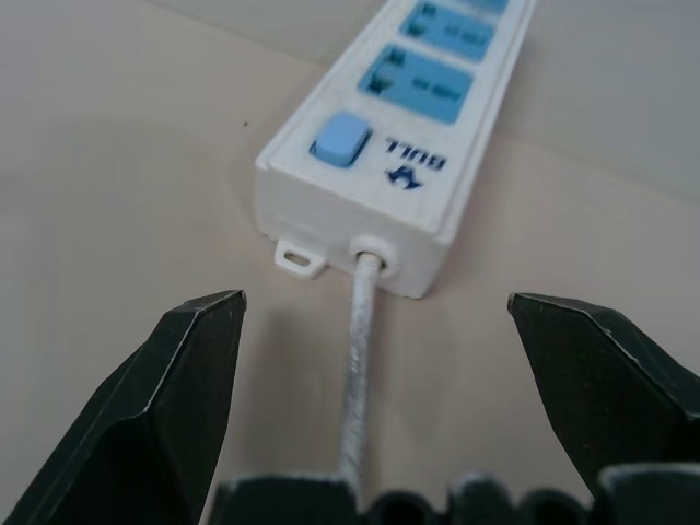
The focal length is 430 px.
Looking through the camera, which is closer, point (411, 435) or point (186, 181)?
point (411, 435)

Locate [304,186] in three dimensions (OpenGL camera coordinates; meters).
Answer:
(-0.011, 0.020, -0.115)

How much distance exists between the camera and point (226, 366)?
0.085 m

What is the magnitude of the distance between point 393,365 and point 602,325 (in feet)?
0.183

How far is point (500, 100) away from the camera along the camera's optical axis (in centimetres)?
14.9

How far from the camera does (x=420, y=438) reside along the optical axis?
10.5cm

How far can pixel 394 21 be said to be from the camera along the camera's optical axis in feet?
0.533

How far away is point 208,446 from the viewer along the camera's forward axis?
7.3 cm

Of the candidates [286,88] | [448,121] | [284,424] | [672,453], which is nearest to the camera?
[672,453]

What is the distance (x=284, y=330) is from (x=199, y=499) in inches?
2.18

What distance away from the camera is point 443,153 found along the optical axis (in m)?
0.126

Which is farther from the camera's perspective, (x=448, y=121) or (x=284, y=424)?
(x=448, y=121)

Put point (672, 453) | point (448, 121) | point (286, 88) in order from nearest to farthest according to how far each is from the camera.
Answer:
point (672, 453), point (448, 121), point (286, 88)

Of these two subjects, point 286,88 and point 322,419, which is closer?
point 322,419

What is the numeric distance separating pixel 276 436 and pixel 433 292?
6.3 centimetres

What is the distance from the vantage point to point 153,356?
6.7cm

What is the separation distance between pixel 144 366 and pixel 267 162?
6.7 centimetres

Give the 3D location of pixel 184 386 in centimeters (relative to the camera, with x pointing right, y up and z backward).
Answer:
(-2.4, -1.9, -6.5)

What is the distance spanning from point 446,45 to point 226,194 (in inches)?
3.84

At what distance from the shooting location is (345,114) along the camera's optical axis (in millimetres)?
126

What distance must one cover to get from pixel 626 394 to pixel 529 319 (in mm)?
30

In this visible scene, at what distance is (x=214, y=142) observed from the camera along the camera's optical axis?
154 millimetres

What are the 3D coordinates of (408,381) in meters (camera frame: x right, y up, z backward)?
(0.017, -0.031, -0.114)
